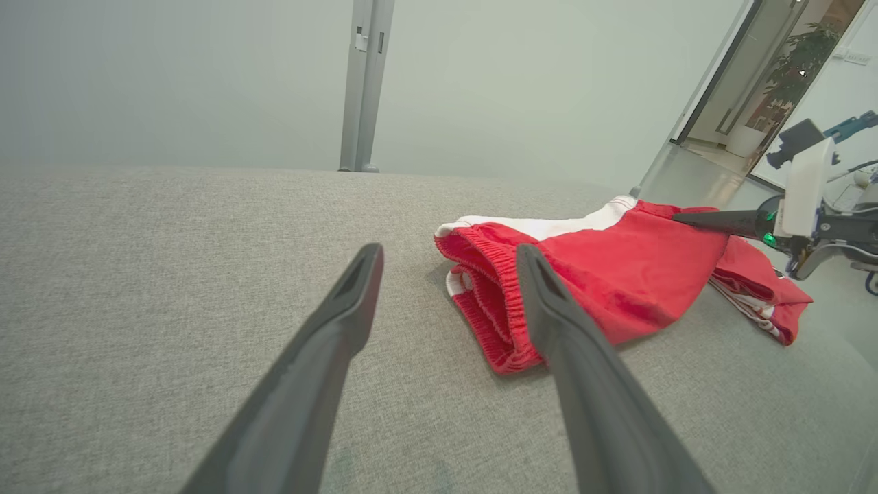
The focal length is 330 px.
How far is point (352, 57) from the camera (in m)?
0.603
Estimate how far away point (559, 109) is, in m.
0.857
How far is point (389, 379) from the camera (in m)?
0.187
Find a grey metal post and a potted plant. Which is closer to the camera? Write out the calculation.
Grey metal post: at (365, 83), depth ≈ 64.4 cm
Potted plant: at (796, 64), depth ≈ 289.3 cm
Comparison: 64.4 < 289.3
Closer: grey metal post
